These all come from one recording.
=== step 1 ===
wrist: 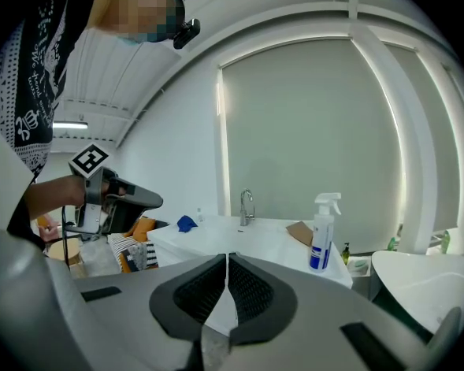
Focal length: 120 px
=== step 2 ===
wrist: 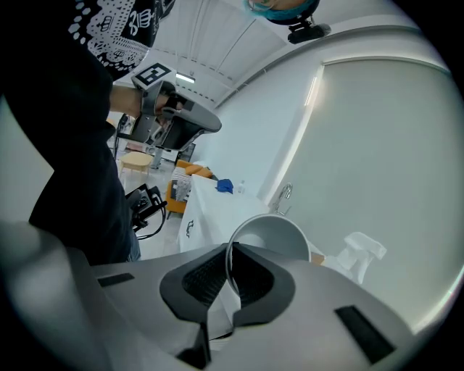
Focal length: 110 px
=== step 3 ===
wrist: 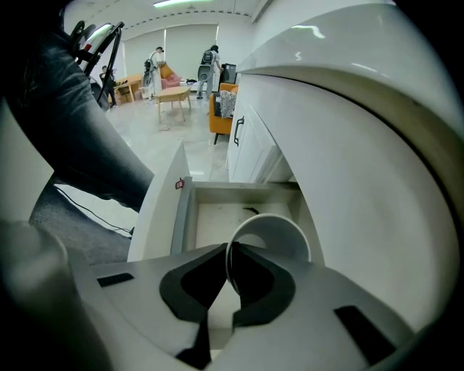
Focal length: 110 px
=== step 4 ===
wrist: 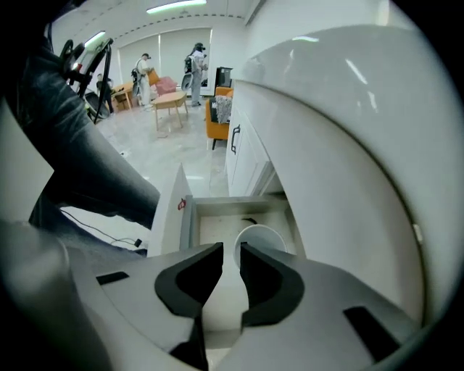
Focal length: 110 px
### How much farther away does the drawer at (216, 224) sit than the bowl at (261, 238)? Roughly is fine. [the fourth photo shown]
Something like 107 mm.

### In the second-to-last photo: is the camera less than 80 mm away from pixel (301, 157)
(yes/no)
No

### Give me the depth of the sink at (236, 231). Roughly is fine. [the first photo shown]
That's 740 mm.

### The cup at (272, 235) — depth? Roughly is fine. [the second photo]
About 123 mm from the camera.

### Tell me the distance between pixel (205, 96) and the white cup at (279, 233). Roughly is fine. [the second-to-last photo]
About 3462 mm, straight-line.

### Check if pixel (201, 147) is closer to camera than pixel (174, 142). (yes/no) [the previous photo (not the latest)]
No

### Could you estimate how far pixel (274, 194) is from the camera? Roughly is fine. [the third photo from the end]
About 966 mm from the camera.

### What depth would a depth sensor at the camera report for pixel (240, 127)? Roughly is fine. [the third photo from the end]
Pixel (240, 127) sits about 1521 mm away.

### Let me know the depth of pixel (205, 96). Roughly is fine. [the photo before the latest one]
2336 mm.

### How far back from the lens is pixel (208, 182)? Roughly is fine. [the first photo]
It's about 1037 mm away.

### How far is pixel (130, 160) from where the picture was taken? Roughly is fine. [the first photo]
Approximately 2177 mm.

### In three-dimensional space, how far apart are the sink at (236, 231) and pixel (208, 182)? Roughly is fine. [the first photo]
roughly 503 mm

